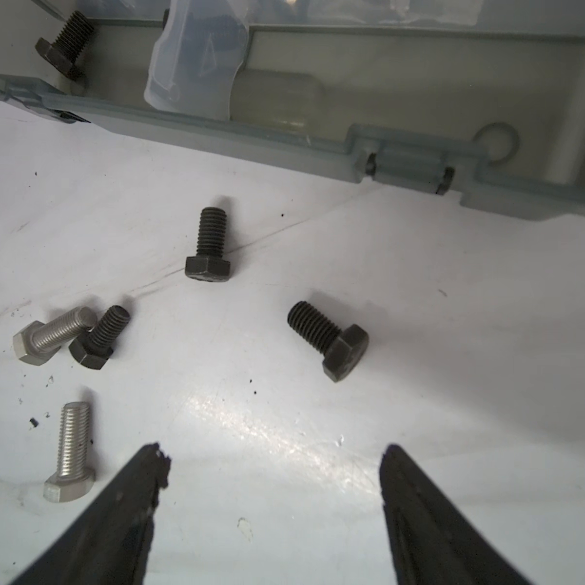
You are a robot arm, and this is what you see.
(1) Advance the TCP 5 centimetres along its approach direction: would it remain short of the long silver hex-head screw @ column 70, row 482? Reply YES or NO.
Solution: YES.
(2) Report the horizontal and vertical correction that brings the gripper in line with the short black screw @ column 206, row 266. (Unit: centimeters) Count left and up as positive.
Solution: +2.7, +2.2
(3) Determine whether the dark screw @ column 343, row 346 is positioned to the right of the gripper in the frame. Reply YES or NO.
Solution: YES.
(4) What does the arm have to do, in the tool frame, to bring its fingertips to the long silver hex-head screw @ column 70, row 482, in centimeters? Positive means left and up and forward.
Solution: +11.5, -10.3, +6.2
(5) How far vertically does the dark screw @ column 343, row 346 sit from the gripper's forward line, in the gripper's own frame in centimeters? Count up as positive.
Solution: +0.6
